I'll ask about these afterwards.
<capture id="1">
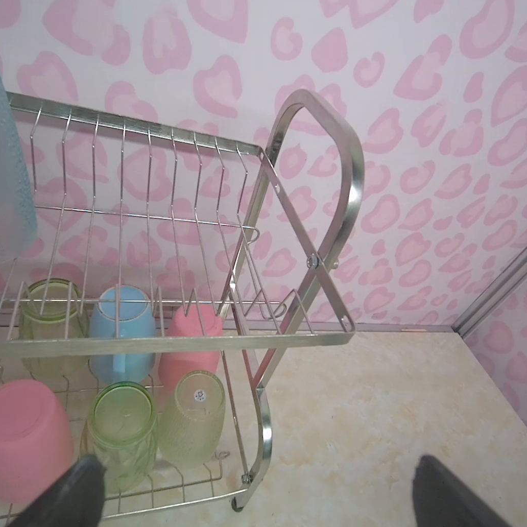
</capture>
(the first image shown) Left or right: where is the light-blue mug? Left.
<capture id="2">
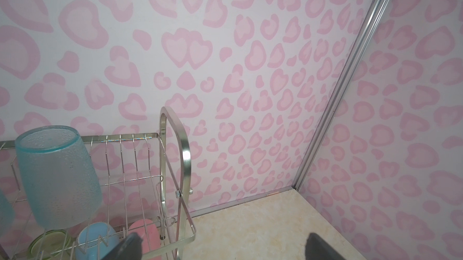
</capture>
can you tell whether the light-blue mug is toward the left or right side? Left.
